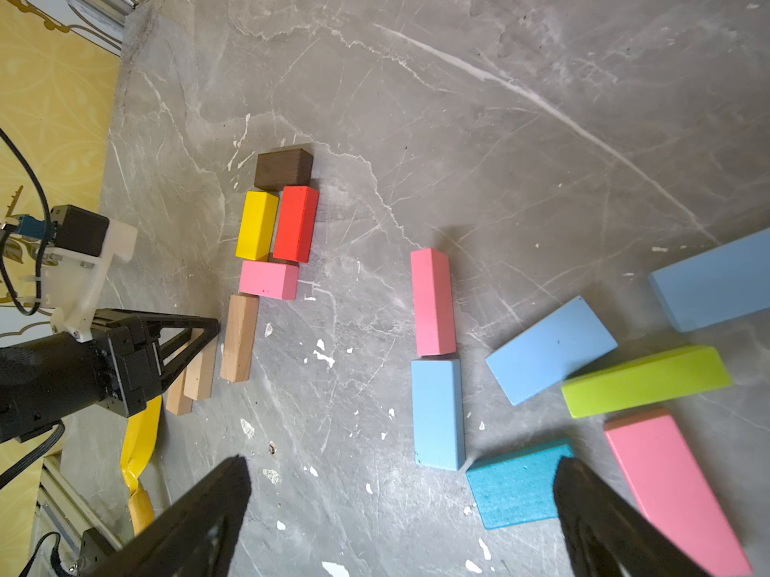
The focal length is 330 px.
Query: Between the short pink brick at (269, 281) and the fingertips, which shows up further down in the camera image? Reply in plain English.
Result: In the camera image, the fingertips appear further down.
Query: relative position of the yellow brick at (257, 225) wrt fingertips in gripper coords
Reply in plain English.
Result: Looks like 12.9 cm to the left, 0.3 cm up and 23.1 cm forward.
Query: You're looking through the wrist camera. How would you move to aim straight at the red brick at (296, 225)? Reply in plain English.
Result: About 8.5 cm to the left and 1.0 cm up.
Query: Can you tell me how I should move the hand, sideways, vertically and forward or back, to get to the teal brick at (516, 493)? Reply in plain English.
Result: The teal brick at (516, 493) is 6.4 cm to the right, 8.0 cm down and 4.8 cm forward.
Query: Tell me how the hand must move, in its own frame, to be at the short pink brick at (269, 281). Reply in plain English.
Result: The fingertips will meet the short pink brick at (269, 281) after a gripper-frame move of 11.1 cm to the left, 3.3 cm down and 19.6 cm forward.
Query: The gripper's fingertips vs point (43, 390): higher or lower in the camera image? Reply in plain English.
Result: In the camera image, the gripper's fingertips appear lower than point (43, 390).
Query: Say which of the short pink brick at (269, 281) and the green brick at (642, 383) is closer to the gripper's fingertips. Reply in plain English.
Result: The answer is the green brick.
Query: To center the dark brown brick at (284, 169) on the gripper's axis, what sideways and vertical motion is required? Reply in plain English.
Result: The offset is 10.0 cm to the left and 4.9 cm up.
